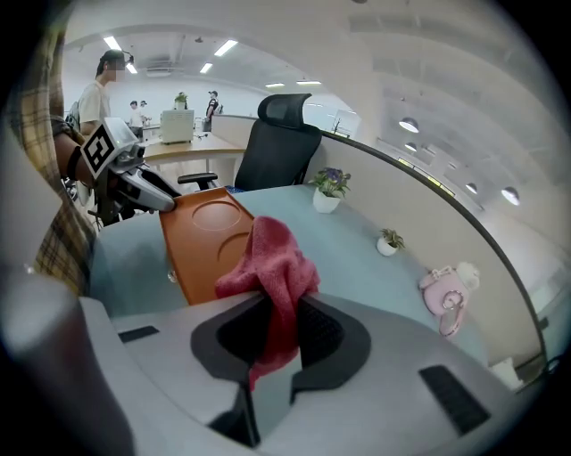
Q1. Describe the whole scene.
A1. A gripper holds a red cloth over a blue-green desk in a bright, open office, while a second gripper on the left is at the edge of a brown tray. Two small plants in white pots and a pink and white item sit along the desk's partition, with a black office chair beside the desk. In the background, people stand near other tables under ceiling lights.

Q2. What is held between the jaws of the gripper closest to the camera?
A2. A red cloth

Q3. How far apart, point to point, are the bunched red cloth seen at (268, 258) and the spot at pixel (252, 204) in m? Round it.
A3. approximately 0.31 m

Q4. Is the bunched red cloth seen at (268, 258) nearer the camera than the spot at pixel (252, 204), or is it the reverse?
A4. the bunched red cloth seen at (268, 258)

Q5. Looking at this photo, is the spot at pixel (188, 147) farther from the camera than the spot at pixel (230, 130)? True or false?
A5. false

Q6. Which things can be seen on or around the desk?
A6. There is a brown tray, a red cloth, two potted plants, a pink and white plush-like item, a black office chair and two grippers.

